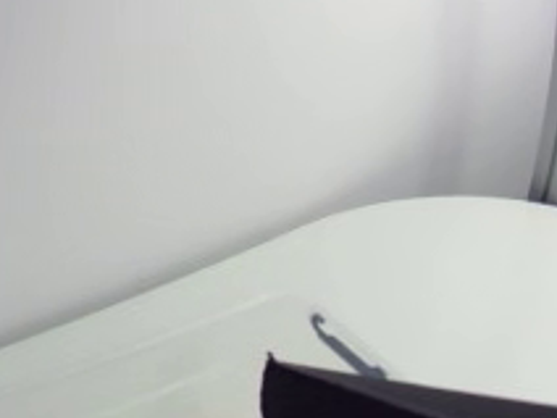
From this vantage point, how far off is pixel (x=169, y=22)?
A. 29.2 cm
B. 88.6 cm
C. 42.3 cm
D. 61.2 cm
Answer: D
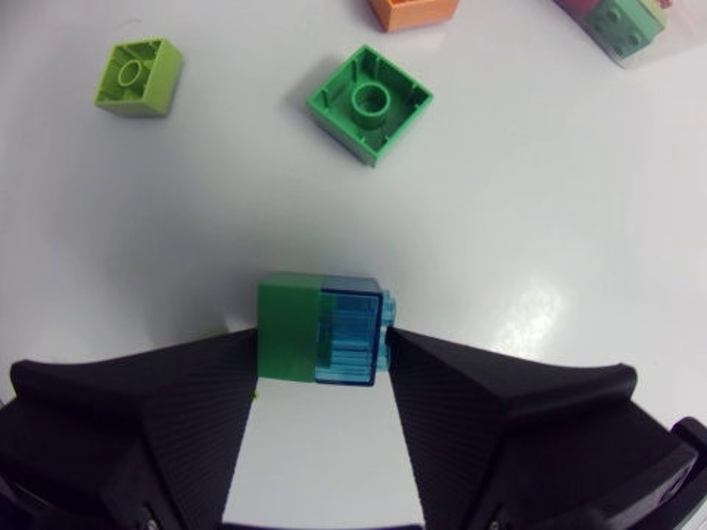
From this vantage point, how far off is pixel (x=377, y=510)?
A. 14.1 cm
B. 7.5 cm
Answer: A
